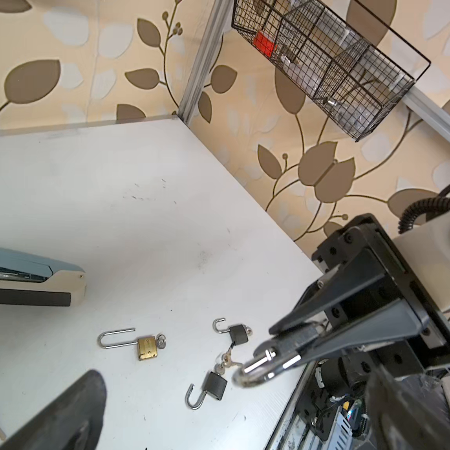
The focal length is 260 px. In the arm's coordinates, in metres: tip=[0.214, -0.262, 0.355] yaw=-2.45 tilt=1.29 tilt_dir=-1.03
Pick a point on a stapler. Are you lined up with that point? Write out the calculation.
Stapler: pixel (6, 277)
Spot straight below the gripper: below the picture
Error right in the picture ≈ -0.186 m
Error up in the picture ≈ 0.184 m
Picture right, in the arm's axes = (cos(yaw), sin(yaw)) = (cos(-2.45), sin(-2.45)) = (-0.770, -0.638)
Picture up, in the arm's axes = (-sin(yaw), cos(yaw)) = (0.638, -0.770)
Move = error right × picture right + error up × picture up = -0.186 × (-0.770, -0.638) + 0.184 × (0.638, -0.770) = (0.261, -0.023) m
Target = tip + move = (0.214, -0.262) + (0.261, -0.023) = (0.475, -0.285) m
Length of the move = √(0.261² + (-0.023)²) = 0.262 m
Lined up (within 0.02 m)? 0.262 ≥ 0.02, so no
